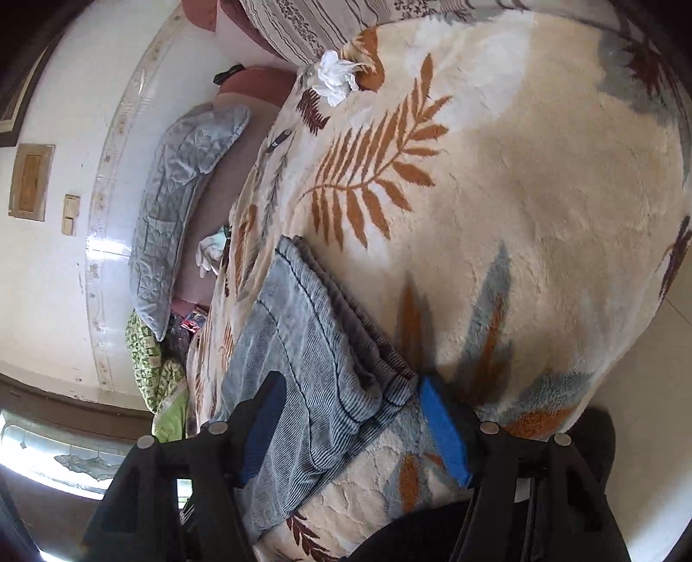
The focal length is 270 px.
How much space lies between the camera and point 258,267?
12.43 inches

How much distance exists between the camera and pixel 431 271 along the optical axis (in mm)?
120

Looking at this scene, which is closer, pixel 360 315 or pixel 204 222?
pixel 360 315

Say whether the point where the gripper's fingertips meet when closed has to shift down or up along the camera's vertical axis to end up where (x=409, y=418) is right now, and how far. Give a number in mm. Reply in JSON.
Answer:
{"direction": "down", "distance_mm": 19}

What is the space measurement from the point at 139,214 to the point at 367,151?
2.293 ft

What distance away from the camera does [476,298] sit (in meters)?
0.10

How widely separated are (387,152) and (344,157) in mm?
61

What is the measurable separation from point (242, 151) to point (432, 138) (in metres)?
0.61

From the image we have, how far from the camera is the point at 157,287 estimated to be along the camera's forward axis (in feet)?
1.95

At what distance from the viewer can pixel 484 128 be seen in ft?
0.31

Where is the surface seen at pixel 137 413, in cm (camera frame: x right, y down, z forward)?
(-122.1, 62.3, 105.8)

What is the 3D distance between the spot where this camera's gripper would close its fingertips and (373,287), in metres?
0.05

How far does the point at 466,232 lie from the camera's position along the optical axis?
10.6cm

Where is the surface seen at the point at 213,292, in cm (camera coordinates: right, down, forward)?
(-42.2, -3.8, 73.7)

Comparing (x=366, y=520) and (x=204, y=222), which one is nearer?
(x=366, y=520)

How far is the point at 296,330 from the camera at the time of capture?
18.4 cm

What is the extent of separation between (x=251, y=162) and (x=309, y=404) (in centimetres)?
64.5

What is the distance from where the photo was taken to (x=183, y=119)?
419mm

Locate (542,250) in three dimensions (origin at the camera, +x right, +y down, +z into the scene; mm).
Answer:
(72, -20, 79)

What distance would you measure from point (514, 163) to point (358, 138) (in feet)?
0.45

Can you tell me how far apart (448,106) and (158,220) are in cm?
66.2

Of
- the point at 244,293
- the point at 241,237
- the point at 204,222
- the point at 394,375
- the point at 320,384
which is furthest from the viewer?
the point at 204,222

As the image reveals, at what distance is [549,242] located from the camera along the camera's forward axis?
0.08 meters

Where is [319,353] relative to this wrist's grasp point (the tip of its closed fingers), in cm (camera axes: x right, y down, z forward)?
(-1.9, -0.9, 2.1)

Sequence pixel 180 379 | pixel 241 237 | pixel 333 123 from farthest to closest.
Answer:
pixel 180 379, pixel 241 237, pixel 333 123

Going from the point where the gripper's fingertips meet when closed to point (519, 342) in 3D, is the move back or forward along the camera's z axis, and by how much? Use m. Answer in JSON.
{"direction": "back", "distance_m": 0.042}

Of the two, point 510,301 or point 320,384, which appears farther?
point 320,384
